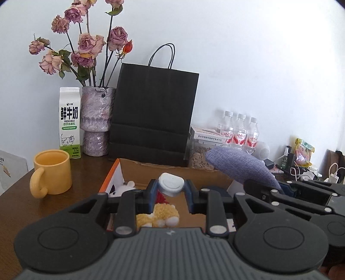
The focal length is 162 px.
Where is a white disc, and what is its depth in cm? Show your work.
Location: (171, 185)
Opposite edges: (166, 195), (173, 174)
Apparent size = √((173 − 166)² + (195 − 174)²) = 22 px
Real size ≈ 2.1 cm
Depth = focal length × real size ÷ apparent size = 162 × 2.1 ÷ 22 = 15.5 cm
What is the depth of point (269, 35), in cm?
52.5
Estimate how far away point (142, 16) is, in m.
0.484
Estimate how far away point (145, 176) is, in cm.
40.2
